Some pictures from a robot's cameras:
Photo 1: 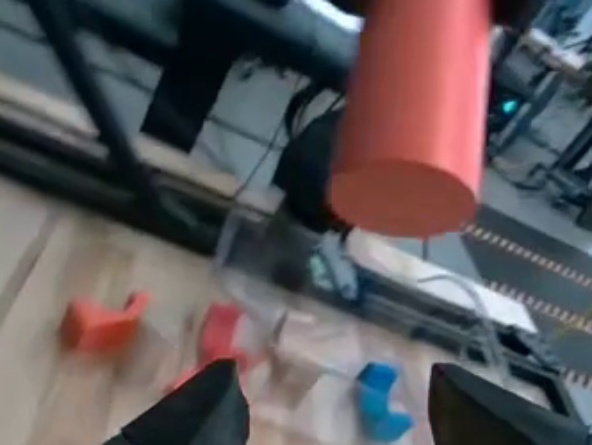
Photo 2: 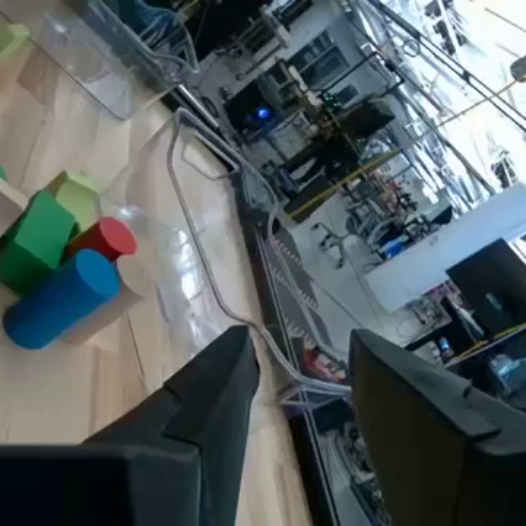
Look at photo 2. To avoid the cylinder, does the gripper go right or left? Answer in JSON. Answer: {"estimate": "right"}
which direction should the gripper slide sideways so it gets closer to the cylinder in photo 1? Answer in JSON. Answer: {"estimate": "right"}
